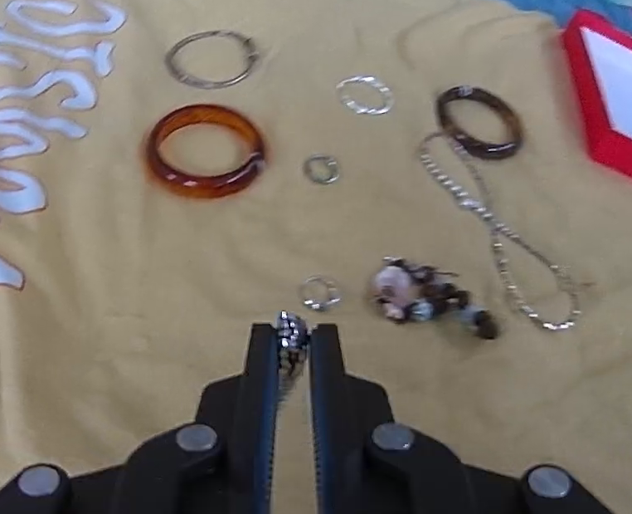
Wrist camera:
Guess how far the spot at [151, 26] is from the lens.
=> 14.6 inches
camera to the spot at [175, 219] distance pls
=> 10.9 inches
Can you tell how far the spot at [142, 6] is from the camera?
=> 15.0 inches
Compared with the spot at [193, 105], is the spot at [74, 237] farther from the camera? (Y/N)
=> N
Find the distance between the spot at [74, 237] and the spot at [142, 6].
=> 9.6 inches
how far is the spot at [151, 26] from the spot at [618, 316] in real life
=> 16.4 inches
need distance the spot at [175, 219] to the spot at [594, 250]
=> 11.3 inches
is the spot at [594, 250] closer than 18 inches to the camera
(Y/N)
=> Y
